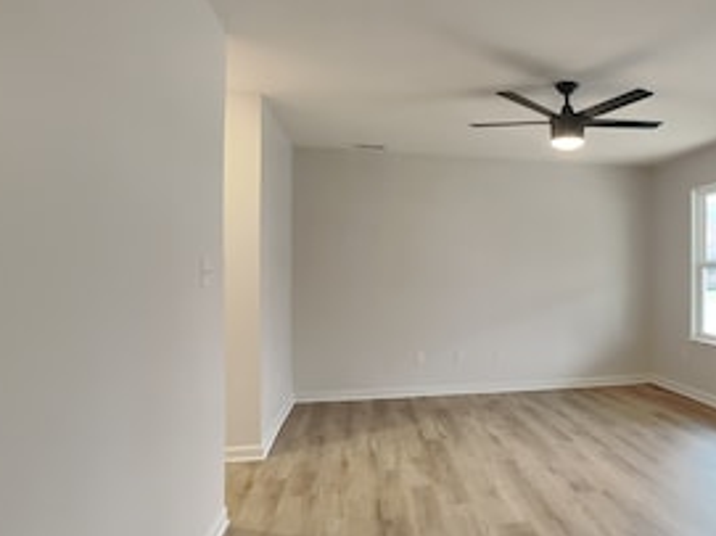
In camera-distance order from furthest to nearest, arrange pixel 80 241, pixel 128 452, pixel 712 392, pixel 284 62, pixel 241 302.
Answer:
pixel 712 392 > pixel 241 302 > pixel 284 62 > pixel 128 452 > pixel 80 241

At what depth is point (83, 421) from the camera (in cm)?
177

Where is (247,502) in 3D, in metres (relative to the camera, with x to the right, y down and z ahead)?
(-0.54, 1.25, 3.73)

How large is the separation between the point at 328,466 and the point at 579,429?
193cm

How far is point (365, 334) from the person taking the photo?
6451 mm

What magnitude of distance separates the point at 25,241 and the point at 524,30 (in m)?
2.29

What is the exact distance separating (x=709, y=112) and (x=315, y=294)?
150 inches

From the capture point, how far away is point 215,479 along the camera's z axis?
326 centimetres

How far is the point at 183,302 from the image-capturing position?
2.66m

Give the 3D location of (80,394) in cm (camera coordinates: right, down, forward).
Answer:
(-62, 30, 175)

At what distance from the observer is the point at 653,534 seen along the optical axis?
2.83m

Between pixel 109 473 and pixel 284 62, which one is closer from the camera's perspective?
pixel 109 473

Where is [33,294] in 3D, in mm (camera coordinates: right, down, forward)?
(-631, 55, 1541)

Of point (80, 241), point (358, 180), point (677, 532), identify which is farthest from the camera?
point (358, 180)

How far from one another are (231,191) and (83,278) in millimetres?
2721

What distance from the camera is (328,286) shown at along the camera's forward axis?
6442 mm

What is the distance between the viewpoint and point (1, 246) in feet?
4.67

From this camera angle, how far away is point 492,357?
6.52m

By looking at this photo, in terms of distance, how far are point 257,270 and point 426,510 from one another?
1.86 m

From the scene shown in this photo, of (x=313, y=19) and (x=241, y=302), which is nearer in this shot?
(x=313, y=19)

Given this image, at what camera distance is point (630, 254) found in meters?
6.60

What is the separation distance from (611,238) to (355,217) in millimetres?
2651
